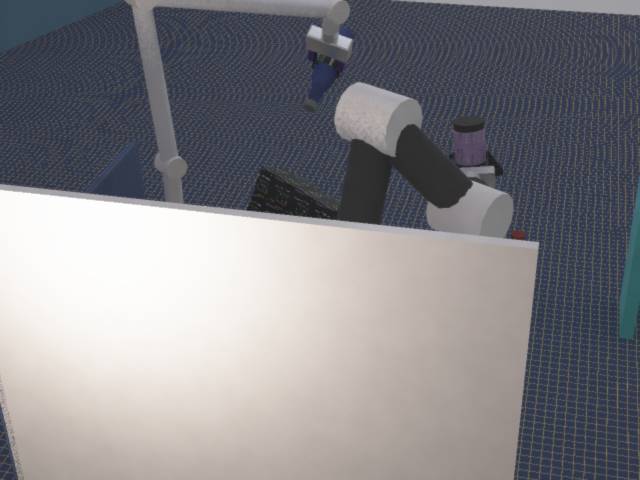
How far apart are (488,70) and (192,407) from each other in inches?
161.55

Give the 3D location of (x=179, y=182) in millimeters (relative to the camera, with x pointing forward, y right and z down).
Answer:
(2396, -325, -133)

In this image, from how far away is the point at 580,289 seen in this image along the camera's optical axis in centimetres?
381.0

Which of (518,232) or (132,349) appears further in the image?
(518,232)

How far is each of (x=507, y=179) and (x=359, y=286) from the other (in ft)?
9.92

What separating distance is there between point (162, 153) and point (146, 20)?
31.8 centimetres

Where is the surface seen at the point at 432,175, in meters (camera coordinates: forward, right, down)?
(1.850, 0.201, -0.115)

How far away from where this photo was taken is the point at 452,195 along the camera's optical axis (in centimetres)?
185.4

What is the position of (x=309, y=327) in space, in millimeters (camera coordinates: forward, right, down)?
(1710, -17, 144)

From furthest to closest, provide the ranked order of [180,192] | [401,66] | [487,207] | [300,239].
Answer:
[401,66]
[180,192]
[487,207]
[300,239]

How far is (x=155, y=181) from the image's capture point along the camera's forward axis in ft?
15.07

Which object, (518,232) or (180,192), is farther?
(180,192)

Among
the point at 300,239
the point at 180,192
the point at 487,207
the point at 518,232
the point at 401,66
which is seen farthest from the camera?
the point at 401,66

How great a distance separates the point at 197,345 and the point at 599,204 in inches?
115.14

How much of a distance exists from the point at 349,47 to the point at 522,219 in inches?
79.49

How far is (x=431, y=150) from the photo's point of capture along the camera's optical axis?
1855 mm

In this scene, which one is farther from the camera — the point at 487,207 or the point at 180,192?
the point at 180,192

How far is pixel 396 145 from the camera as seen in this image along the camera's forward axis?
1.85m

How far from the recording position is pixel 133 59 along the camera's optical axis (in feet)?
19.20

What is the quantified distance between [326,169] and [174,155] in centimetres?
234.0

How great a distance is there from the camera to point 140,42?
86.56 inches

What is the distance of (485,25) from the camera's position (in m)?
6.22

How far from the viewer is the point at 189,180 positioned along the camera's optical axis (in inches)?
180.96
